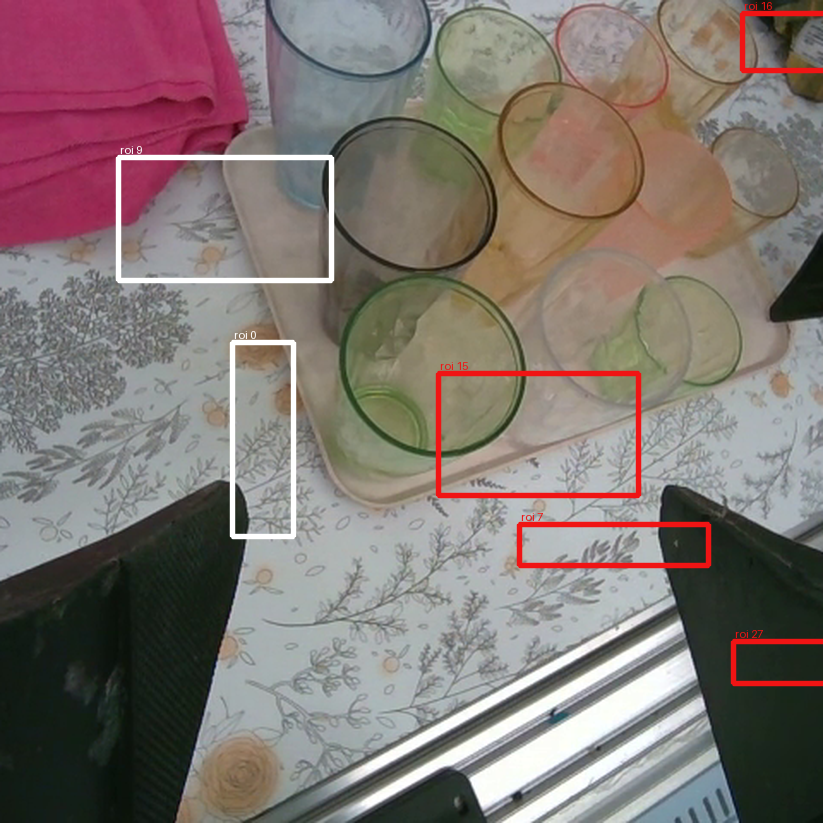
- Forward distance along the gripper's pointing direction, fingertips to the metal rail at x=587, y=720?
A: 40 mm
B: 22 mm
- A
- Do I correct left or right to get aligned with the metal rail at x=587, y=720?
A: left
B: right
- B
